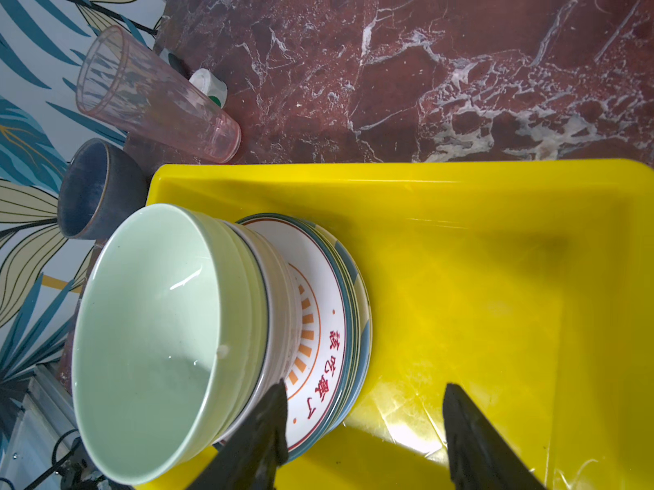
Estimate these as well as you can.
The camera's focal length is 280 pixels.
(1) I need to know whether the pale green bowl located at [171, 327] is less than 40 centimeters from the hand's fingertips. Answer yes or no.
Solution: yes
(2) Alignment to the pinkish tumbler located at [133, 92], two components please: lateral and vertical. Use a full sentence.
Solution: In the wrist camera view, aligning the jaws with the pinkish tumbler takes a move of 20.9 centimeters to the left and 8.6 centimeters up.
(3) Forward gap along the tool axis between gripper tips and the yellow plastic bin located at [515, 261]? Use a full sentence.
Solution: Measured along the approach axis, the fingertips are short of the yellow plastic bin by 11.7 centimeters.
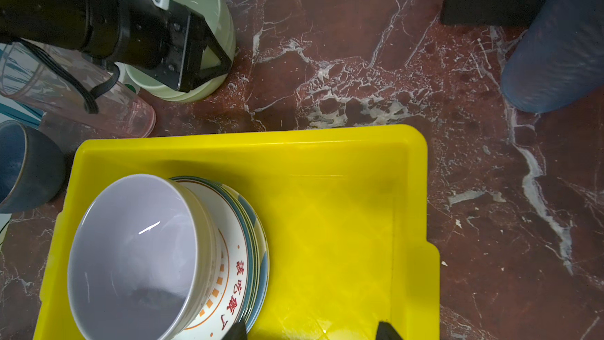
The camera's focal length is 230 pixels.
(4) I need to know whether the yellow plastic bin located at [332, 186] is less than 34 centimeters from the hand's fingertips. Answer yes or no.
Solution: yes
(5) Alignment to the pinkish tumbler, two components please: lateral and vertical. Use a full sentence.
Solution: In the wrist camera view, aligning the jaws with the pinkish tumbler takes a move of 28.9 centimeters to the left and 7.2 centimeters up.
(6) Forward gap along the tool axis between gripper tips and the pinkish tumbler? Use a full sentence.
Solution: Measured along the approach axis, the fingertips are short of the pinkish tumbler by 21.7 centimeters.
